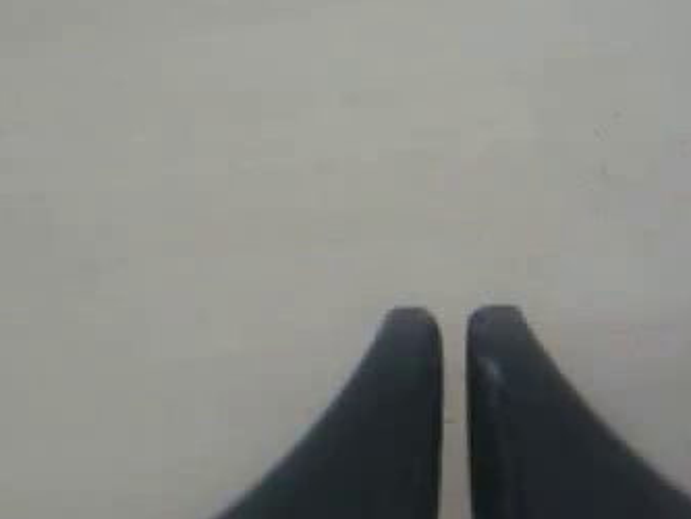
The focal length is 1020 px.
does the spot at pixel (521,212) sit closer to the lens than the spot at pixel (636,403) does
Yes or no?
No.
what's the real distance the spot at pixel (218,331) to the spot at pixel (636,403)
About 15.1cm.
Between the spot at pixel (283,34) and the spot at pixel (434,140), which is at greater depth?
The spot at pixel (283,34).
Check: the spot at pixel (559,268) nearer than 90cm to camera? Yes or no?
Yes.
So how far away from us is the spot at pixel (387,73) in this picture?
About 50.1cm.
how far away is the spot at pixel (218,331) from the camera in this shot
About 38.2cm.
